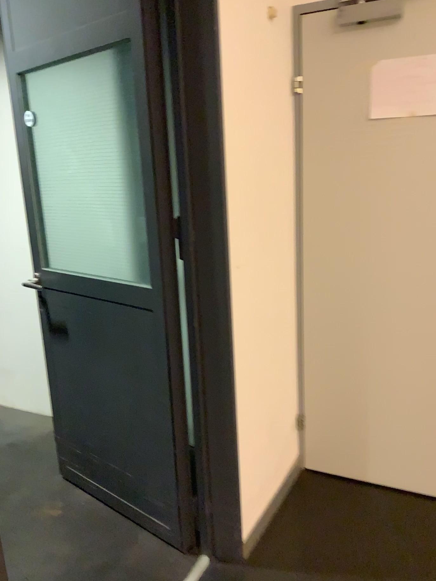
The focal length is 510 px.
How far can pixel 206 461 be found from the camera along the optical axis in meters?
1.83

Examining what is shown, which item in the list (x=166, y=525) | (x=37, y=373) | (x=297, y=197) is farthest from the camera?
(x=37, y=373)

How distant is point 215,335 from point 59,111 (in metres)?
1.04

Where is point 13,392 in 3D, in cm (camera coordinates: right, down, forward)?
(-131, 65, 325)

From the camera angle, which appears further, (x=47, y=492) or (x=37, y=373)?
(x=37, y=373)

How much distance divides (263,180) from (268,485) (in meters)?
1.29

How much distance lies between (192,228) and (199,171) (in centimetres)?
18

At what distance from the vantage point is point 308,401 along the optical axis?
7.79 feet

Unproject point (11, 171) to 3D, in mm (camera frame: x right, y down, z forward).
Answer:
(-1124, -649, 2755)

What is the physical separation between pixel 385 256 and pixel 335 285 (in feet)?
0.80

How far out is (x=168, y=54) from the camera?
5.05 feet

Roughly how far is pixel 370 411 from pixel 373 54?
4.84ft

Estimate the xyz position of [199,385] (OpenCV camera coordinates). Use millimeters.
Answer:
(-65, 332, 1777)

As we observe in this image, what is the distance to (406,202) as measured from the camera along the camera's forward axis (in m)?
1.98

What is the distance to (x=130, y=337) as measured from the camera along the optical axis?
6.22 feet

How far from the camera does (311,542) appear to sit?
6.47 ft

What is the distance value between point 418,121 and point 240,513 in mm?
1614

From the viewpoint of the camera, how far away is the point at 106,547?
199 centimetres

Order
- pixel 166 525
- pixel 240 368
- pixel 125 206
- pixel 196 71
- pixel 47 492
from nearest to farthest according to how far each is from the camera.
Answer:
pixel 196 71, pixel 125 206, pixel 240 368, pixel 166 525, pixel 47 492

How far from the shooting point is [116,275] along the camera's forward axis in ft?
6.14

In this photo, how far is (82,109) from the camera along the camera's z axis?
1.82m

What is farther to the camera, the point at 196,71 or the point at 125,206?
the point at 125,206

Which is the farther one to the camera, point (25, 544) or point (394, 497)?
point (394, 497)
